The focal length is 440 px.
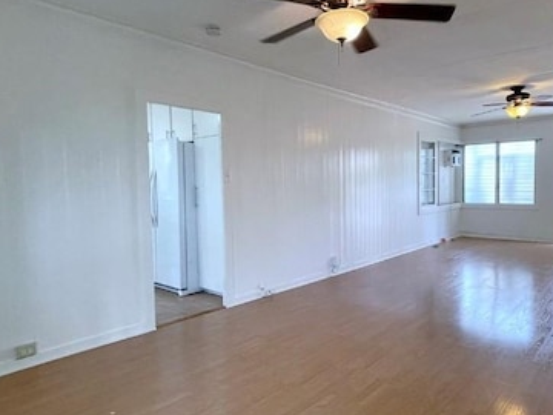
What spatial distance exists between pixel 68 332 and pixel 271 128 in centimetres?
285

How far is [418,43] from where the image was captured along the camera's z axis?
12.6 ft

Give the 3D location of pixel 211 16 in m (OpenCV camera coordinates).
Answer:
(-0.48, -1.45, 3.36)

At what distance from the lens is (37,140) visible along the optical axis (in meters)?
3.22

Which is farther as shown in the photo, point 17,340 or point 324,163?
point 324,163

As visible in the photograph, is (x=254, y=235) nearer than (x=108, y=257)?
No

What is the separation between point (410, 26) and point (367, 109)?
3.15m

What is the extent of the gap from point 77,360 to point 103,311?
16.8 inches

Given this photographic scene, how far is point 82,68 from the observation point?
344 centimetres

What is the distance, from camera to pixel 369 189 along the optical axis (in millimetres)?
6590

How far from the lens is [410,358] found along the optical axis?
3.03m

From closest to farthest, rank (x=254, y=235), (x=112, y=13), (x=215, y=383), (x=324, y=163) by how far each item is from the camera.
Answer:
(x=215, y=383), (x=112, y=13), (x=254, y=235), (x=324, y=163)

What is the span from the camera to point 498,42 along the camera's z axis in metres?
3.81

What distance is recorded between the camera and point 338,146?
19.6 ft

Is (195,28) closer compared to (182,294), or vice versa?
(195,28)

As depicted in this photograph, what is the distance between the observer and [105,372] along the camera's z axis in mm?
3055

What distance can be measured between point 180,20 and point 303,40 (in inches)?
41.8

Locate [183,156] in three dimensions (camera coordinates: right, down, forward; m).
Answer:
(-1.05, -0.59, 5.14)

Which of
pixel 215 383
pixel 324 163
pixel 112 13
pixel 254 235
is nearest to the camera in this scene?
pixel 215 383

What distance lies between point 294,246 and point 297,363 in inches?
91.5

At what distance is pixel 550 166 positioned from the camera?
312 inches

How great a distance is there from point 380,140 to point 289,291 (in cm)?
307

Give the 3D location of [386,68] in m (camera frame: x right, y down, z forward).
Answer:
(1.22, -1.52, 4.72)
